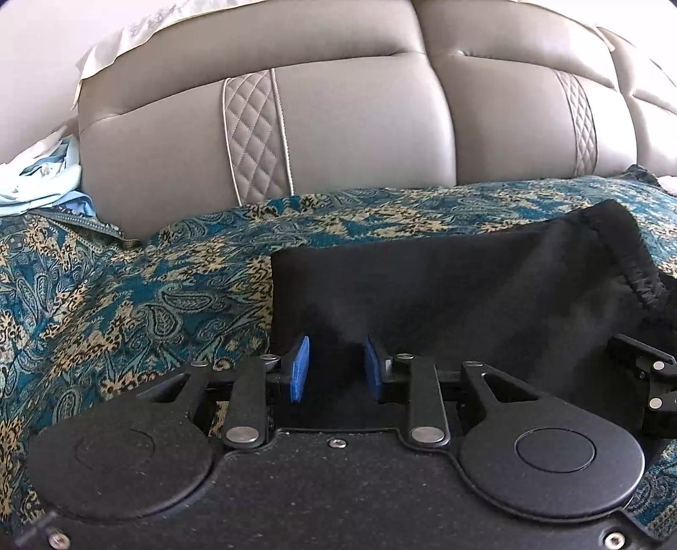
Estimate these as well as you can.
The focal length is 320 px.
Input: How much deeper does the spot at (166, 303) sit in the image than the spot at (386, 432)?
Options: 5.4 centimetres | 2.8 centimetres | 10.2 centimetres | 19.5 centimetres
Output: 19.5 centimetres
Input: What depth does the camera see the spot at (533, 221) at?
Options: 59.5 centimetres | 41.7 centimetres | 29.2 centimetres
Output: 29.2 centimetres
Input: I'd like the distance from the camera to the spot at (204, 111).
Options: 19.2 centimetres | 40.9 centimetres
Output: 40.9 centimetres
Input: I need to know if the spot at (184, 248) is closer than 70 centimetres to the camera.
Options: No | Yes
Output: Yes
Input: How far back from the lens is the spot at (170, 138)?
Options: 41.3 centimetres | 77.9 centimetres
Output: 41.3 centimetres
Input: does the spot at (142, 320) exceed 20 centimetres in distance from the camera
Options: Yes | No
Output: Yes
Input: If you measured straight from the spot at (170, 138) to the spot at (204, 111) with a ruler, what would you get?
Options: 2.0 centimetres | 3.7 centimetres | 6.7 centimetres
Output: 6.7 centimetres
